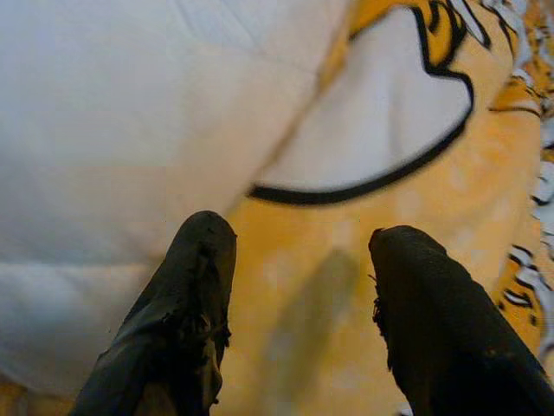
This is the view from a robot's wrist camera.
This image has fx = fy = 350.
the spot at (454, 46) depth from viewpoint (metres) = 0.162
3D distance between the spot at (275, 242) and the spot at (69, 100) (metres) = 0.081
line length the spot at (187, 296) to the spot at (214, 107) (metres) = 0.086
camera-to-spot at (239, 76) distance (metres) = 0.141
